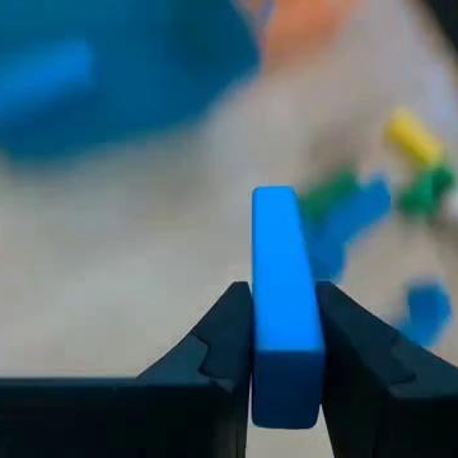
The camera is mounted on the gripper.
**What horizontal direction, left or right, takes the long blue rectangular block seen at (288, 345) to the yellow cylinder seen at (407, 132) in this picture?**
Right.

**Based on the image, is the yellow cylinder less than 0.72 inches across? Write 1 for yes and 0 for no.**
0

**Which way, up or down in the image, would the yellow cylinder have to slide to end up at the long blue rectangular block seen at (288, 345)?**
Down.

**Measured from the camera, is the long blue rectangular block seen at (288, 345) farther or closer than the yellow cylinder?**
Closer.

